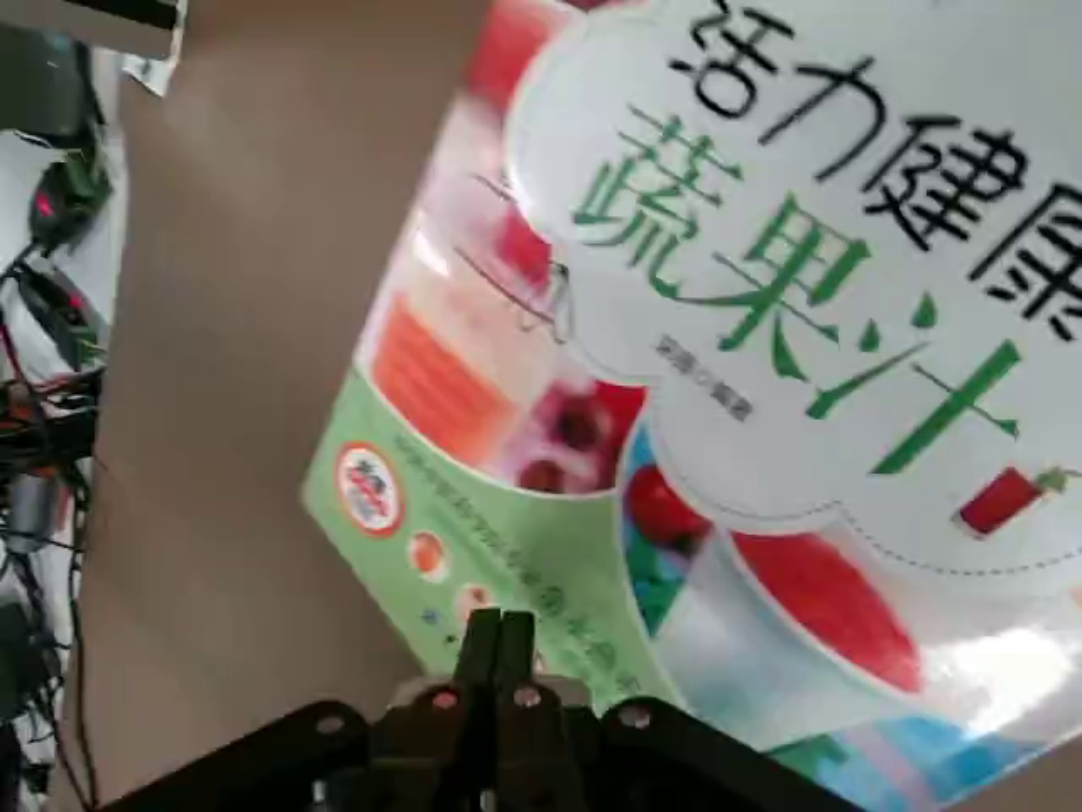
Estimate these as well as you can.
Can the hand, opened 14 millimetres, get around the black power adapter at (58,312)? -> No.
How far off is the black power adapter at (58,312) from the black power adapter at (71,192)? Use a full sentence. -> distance from the black power adapter at (71,192) to the black power adapter at (58,312) is roughly 86 millimetres
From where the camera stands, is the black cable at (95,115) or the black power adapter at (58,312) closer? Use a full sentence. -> Measured from the camera, the closer of the black cable at (95,115) and the black power adapter at (58,312) is the black cable.
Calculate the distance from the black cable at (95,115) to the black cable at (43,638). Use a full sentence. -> A straight line from the black cable at (95,115) to the black cable at (43,638) would be 480 millimetres long.
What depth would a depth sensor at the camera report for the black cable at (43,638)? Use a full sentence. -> Measured from the camera, the black cable at (43,638) is 588 millimetres away.
